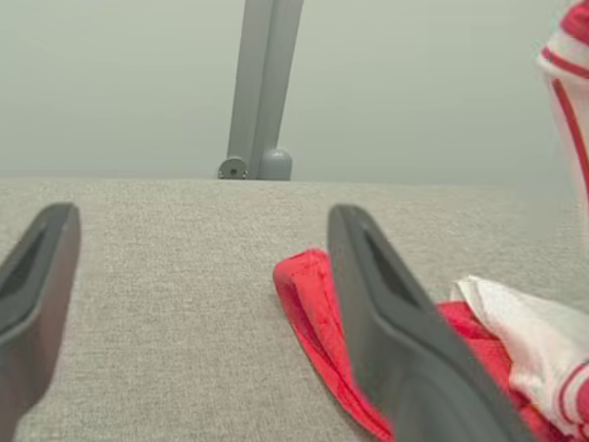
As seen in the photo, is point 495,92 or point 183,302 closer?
point 183,302

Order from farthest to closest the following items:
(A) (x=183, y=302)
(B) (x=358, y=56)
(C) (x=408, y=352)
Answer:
(B) (x=358, y=56), (A) (x=183, y=302), (C) (x=408, y=352)

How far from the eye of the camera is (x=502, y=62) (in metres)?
0.812

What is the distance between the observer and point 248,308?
311mm

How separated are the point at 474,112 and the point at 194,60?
1.230ft

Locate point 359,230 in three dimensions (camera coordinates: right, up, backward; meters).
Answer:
(0.010, -0.001, -0.103)

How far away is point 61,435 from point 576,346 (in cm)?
20.8

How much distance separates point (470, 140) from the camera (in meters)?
0.865

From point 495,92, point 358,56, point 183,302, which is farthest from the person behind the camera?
point 495,92

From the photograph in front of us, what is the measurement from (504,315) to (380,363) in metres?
0.226

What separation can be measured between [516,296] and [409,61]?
52.4 cm

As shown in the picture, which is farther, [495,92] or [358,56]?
[495,92]

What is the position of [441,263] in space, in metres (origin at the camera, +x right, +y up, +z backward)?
(0.083, -0.024, -0.379)

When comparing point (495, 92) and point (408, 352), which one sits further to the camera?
point (495, 92)

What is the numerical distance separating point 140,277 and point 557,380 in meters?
0.191

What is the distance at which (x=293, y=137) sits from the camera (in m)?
0.793

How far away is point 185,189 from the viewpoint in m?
0.428

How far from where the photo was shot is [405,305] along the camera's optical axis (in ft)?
0.291

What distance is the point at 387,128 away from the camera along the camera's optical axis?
2.691ft

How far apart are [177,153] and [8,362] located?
68.7 cm

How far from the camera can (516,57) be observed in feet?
2.669

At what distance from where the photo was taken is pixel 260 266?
345mm

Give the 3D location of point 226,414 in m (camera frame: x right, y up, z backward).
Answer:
(-0.028, -0.078, -0.252)
